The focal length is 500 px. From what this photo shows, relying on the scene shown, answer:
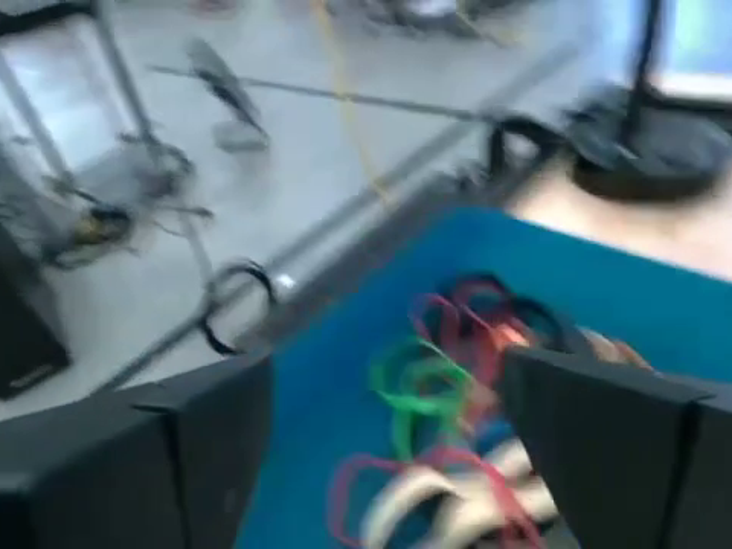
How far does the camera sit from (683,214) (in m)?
0.408

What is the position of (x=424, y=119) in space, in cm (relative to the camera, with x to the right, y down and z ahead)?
(32.7, -87.1, 281.1)

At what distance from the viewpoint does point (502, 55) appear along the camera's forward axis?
3.377 metres

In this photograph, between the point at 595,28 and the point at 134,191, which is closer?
the point at 134,191

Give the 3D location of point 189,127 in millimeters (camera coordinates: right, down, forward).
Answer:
(-1196, -998, 3291)

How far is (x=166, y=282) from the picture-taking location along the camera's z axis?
1.963 metres

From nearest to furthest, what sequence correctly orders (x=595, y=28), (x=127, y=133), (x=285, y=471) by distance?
(x=285, y=471), (x=127, y=133), (x=595, y=28)

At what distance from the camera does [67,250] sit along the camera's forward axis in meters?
2.283

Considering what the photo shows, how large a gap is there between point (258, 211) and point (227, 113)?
1.469 m

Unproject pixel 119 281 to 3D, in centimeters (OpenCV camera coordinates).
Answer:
(-103.9, 2.9, 202.1)

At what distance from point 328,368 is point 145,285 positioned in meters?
1.896

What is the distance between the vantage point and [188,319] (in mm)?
1770

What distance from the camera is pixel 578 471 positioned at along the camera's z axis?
0.262 feet

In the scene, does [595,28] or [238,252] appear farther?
[595,28]

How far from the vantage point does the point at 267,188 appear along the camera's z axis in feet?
8.067

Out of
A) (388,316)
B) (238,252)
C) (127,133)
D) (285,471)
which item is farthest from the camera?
(127,133)

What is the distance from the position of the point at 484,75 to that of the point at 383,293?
3205 mm

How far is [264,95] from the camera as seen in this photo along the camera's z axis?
140.94 inches

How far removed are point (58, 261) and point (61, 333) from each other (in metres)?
0.642

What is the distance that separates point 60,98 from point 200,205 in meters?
2.060

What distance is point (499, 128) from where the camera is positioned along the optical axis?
20.65 inches

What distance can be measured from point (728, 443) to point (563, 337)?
23.5cm

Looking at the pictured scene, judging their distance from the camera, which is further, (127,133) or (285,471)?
(127,133)
